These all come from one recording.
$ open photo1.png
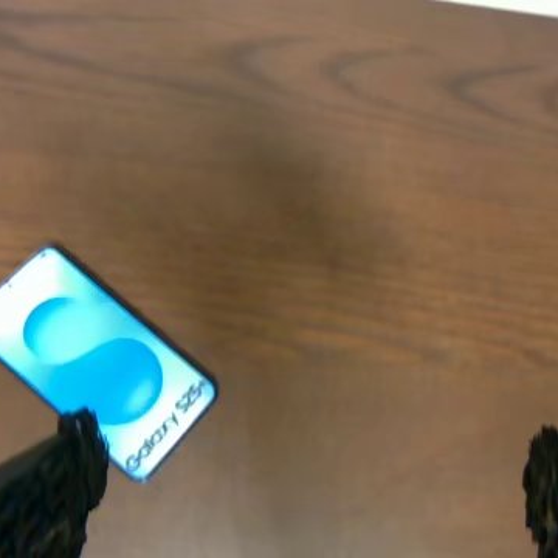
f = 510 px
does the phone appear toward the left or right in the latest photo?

Left.

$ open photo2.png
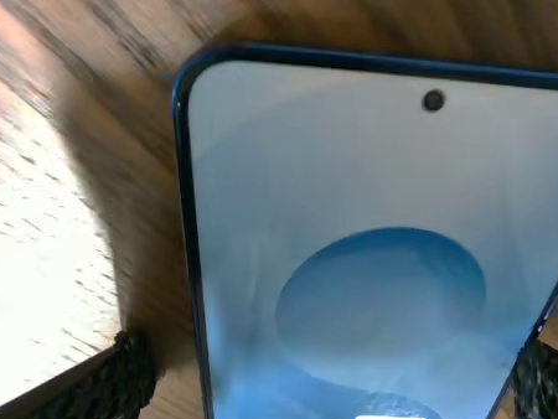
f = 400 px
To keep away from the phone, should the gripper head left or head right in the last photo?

Left.

